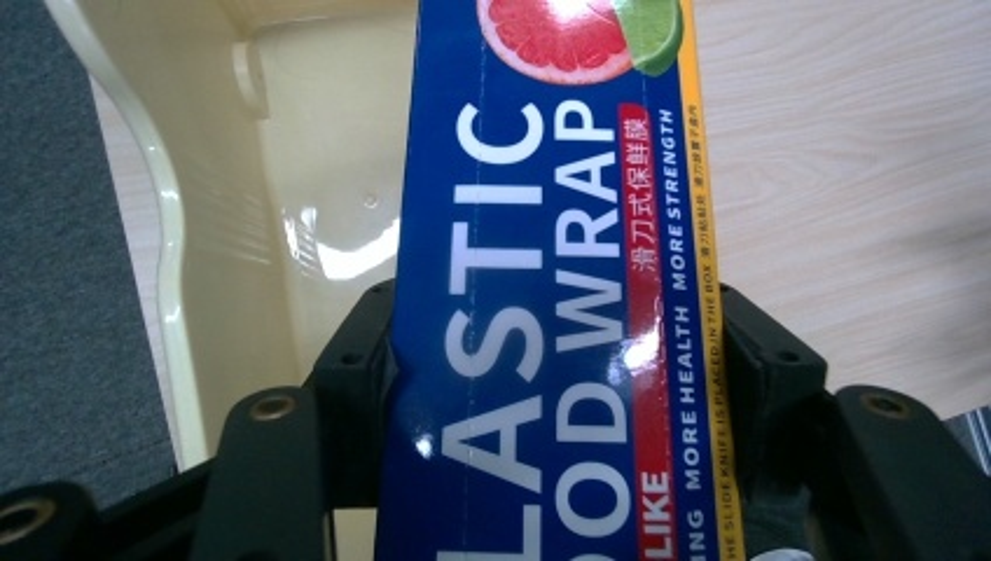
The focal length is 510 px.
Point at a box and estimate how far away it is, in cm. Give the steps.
Location: (550, 291)
Opposite edges: (396, 280), (718, 280)
Apparent size = 718 - 396 = 322 px
Actual size ≈ 5.8 cm
Distance from the camera = focal length * actual size / apparent size = 510 * 5.8 / 322 = 9.2 cm
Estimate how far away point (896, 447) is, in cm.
6.1
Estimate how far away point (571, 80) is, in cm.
10.5
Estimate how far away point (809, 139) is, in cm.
44.0
